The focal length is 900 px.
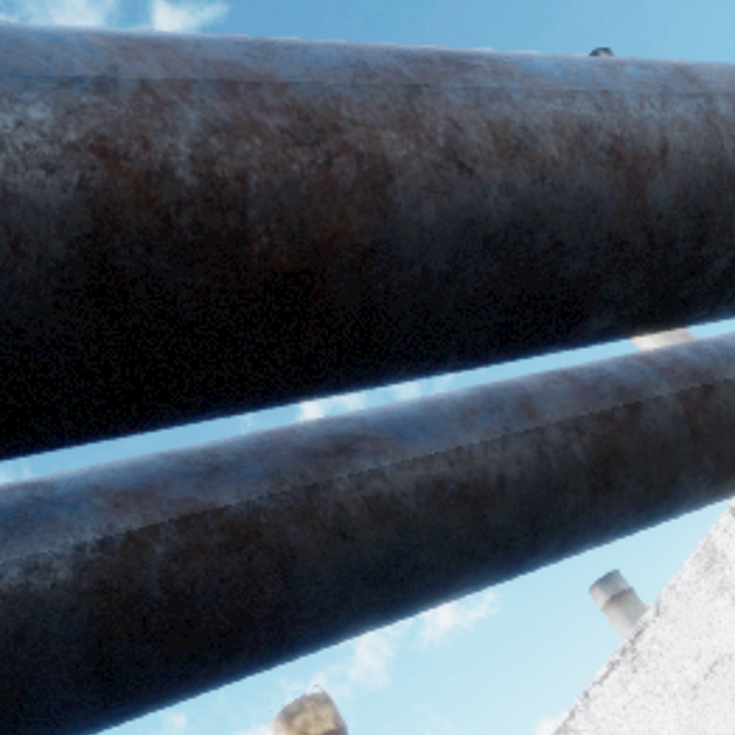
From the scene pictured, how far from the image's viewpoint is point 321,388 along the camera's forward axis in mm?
1552

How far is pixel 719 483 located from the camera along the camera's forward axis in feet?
9.26

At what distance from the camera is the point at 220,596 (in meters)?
1.95

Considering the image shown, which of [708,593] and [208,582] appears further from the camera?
[708,593]

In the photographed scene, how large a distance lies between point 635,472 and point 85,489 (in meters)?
1.49

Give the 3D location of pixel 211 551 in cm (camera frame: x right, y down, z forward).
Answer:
(-33, 40, 197)

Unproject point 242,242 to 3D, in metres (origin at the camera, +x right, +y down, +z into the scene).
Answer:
(-0.16, -0.16, 1.31)

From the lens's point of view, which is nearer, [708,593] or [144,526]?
[144,526]

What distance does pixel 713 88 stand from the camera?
6.18 feet

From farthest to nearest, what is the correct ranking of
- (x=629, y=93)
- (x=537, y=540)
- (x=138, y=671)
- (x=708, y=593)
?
(x=708, y=593), (x=537, y=540), (x=138, y=671), (x=629, y=93)

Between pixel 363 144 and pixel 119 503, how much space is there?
3.22ft

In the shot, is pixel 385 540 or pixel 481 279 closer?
pixel 481 279

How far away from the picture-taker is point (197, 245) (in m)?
1.28

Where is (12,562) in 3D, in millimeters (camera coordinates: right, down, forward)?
(-677, 389, 1822)

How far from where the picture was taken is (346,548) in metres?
2.11

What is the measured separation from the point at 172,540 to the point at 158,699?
0.37 m

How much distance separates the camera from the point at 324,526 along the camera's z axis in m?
2.09

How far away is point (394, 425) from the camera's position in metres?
2.35

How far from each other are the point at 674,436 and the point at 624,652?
1499 centimetres

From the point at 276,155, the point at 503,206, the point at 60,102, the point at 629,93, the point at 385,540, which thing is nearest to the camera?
the point at 60,102

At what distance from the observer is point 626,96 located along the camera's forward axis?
1.74m

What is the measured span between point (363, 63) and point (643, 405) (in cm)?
152

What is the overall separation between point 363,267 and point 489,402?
1.17 metres
